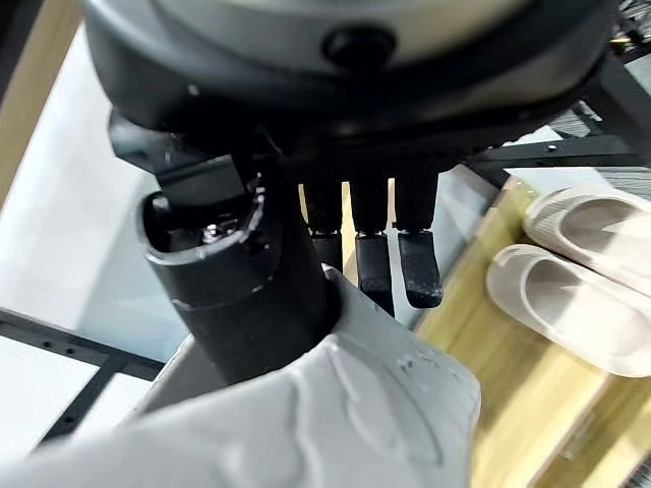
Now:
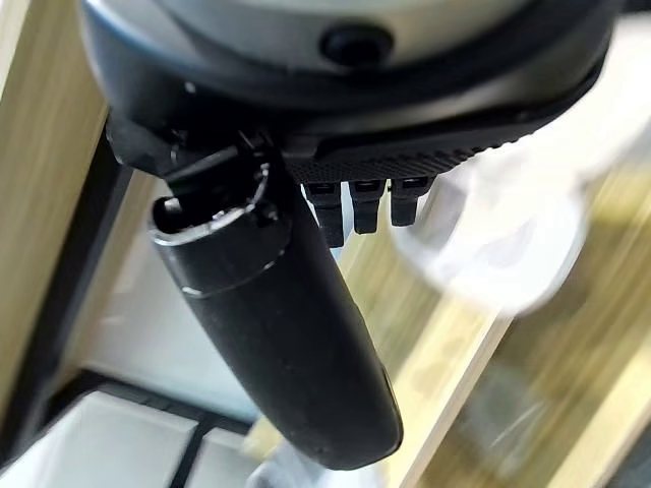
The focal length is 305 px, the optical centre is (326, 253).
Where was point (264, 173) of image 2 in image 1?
on the gripper
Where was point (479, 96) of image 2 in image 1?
on the gripper
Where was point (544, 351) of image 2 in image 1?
hidden
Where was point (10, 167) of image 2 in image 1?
hidden
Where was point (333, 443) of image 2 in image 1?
on the gripper
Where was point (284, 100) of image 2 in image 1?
on the gripper
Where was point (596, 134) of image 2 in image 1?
out of view
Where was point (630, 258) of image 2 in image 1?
out of view
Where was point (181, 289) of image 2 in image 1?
on the gripper
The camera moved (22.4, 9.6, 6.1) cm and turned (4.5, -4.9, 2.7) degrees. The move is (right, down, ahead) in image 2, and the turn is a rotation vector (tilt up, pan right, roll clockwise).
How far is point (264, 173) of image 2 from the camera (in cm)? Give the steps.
Same point in image 1: it moves with the camera, so can't triangulate
Depth ≈ 5.5 cm
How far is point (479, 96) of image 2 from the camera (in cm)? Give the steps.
Same point in image 1: it moves with the camera, so can't triangulate
Depth ≈ 4.8 cm
